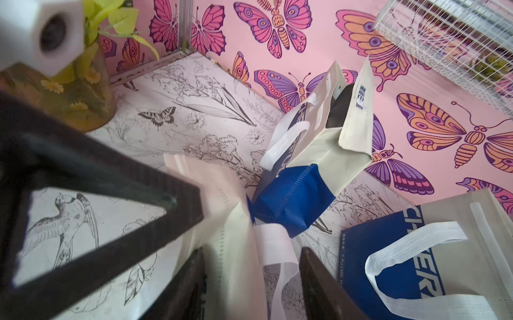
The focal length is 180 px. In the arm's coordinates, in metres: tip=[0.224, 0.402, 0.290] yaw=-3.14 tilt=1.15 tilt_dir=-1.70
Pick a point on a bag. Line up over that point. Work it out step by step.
Bag: pixel (319, 151)
Going straight down, the gripper lands at: (203, 292)
Error right in the image ~ 0.109 m
Error up in the image ~ 0.139 m
Image right, in the arm's axes = (cos(yaw), sin(yaw)) = (cos(-3.14), sin(-3.14)) = (-1.000, -0.002)
Image up, in the arm's axes = (-sin(yaw), cos(yaw)) = (0.002, -1.000)
Move = error right * image right + error up * image up = 0.109 * (-1.000, -0.002) + 0.139 * (0.002, -1.000) = (-0.109, -0.139) m
New position = tip + move = (0.224, 0.402) + (-0.109, -0.139) = (0.115, 0.263) m
Distance to move = sqrt((-0.109)**2 + (-0.139)**2) = 0.177 m
Lined up already (within 0.02 m)? 0.177 >= 0.02, so no
